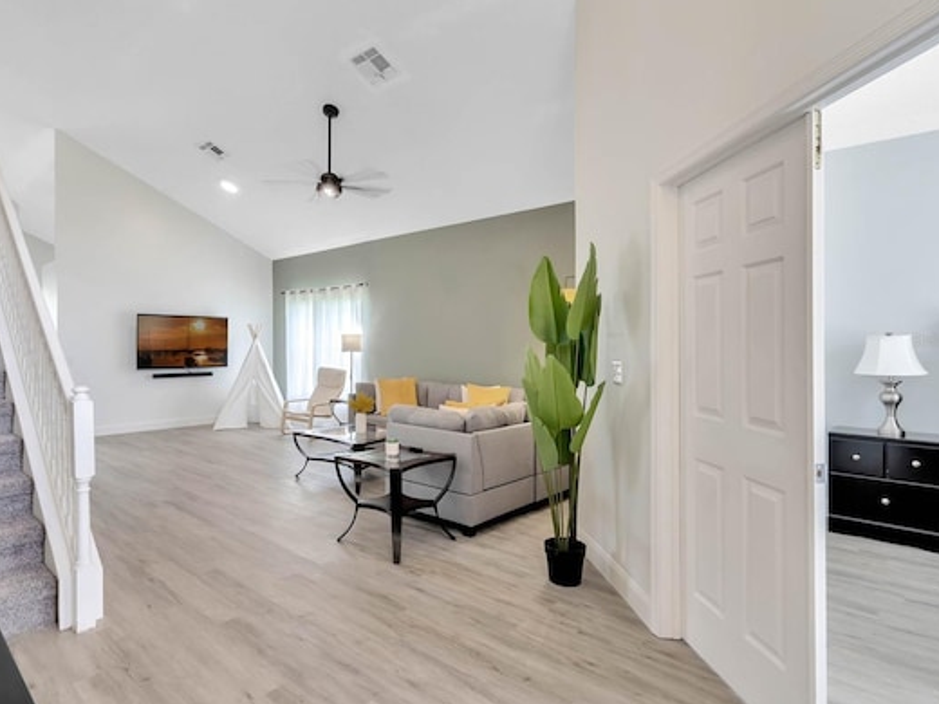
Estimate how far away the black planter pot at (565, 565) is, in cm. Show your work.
Opposite edges: (565, 538), (565, 587)
True span ≈ 26.2 cm
Apparent span = 587 - 538 = 49 px
Focal length ≈ 530 px
Distance = focal length · true span / apparent span = 530 · 26.2 / 49 = 283.4 cm
